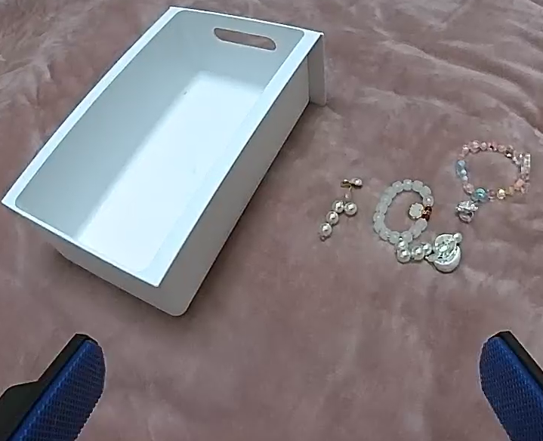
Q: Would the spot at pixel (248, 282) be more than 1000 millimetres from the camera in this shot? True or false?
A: false
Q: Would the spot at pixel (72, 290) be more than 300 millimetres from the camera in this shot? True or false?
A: true
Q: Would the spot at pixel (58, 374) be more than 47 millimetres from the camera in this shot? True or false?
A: true
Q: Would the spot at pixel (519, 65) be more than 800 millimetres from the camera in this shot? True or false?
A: false
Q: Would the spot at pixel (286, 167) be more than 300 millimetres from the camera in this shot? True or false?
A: true
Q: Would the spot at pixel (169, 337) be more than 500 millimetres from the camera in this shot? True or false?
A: false
